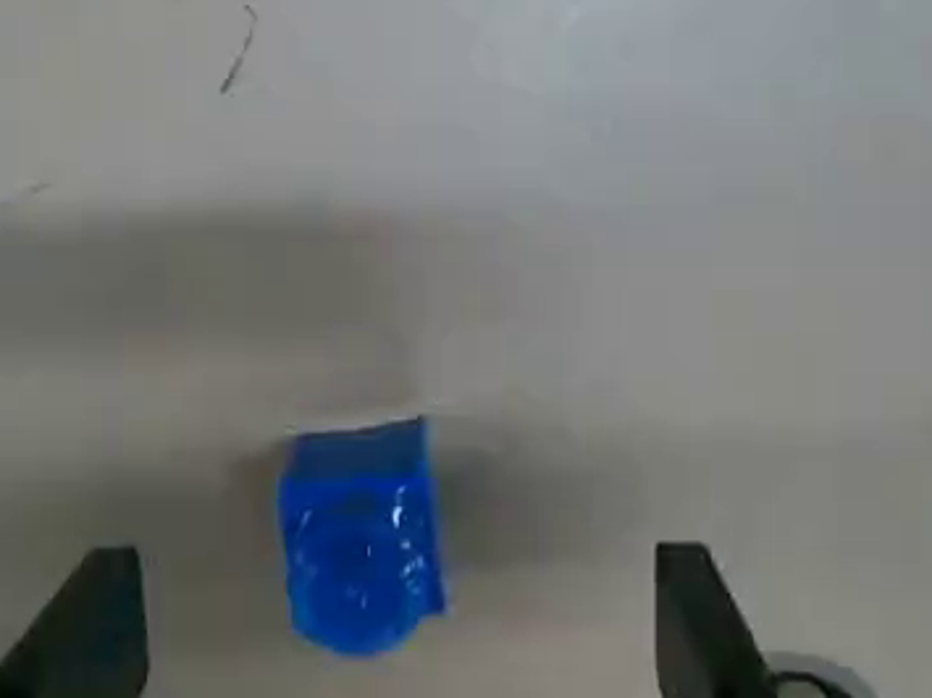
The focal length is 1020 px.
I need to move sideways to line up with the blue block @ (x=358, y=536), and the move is 11 millimeters left.
